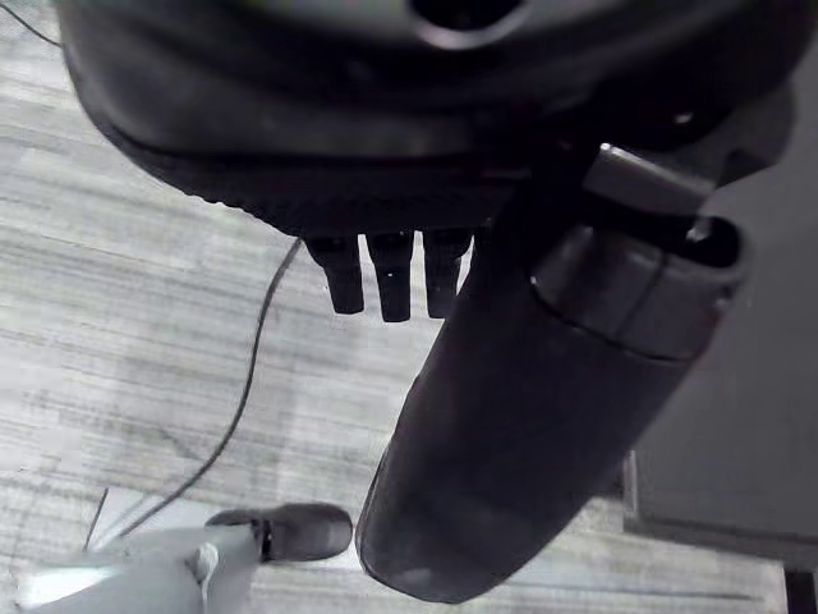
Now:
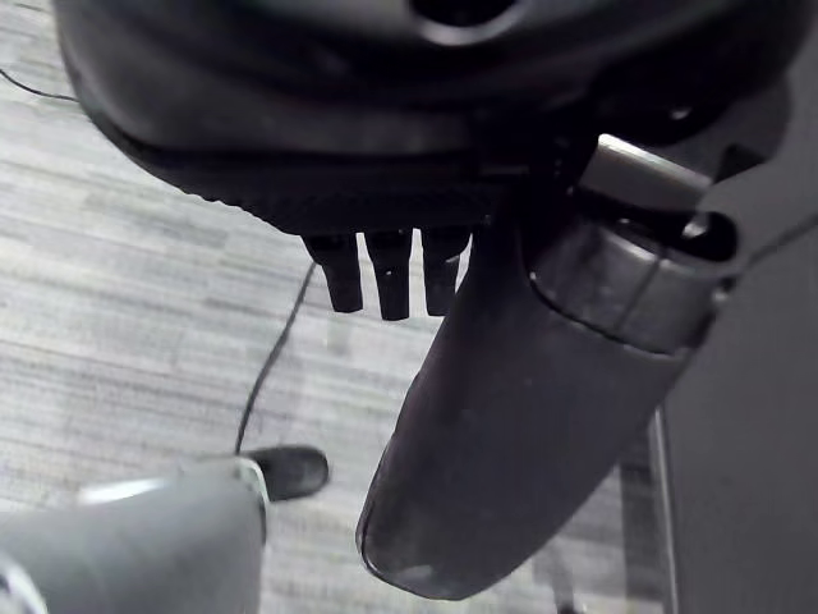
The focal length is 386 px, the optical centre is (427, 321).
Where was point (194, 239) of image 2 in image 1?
hidden
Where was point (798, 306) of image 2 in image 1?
hidden
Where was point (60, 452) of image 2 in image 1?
[116, 325]
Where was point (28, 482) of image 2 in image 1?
[88, 349]
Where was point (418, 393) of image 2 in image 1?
on the gripper
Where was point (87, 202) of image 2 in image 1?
hidden
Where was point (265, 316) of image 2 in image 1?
hidden
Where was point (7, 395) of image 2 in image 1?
[66, 276]
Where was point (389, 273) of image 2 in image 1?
on the gripper
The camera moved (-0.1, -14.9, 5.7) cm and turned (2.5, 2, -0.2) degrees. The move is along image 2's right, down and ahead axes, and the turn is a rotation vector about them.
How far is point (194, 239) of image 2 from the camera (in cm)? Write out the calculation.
Same point in image 1: hidden, so can't triangulate
Estimated depth ~ 67.0 cm
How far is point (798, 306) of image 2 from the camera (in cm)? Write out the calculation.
Same point in image 1: hidden, so can't triangulate
Estimated depth ~ 28.0 cm
